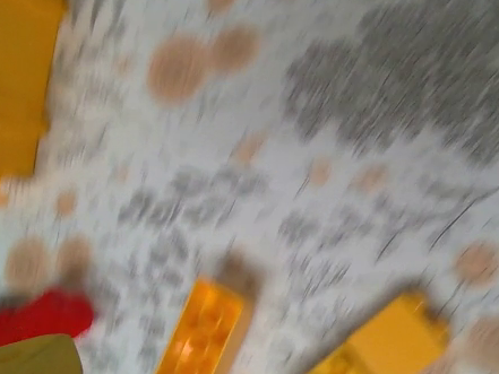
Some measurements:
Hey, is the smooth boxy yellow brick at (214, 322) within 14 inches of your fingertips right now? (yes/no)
yes

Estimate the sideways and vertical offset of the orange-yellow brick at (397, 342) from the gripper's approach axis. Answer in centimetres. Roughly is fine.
right by 5 centimetres, down by 8 centimetres

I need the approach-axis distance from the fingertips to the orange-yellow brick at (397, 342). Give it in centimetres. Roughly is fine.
8 centimetres

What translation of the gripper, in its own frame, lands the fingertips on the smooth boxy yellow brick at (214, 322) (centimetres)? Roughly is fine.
left by 4 centimetres, down by 9 centimetres, forward by 11 centimetres

